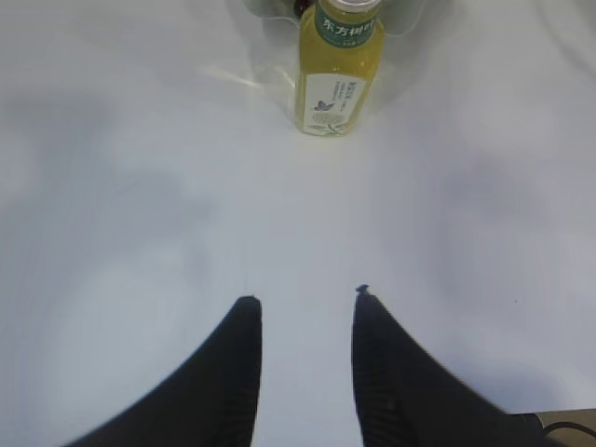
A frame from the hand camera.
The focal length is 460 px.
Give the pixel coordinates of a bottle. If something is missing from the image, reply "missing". <339, 69>
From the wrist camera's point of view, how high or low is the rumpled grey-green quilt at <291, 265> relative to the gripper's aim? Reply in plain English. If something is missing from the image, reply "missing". missing
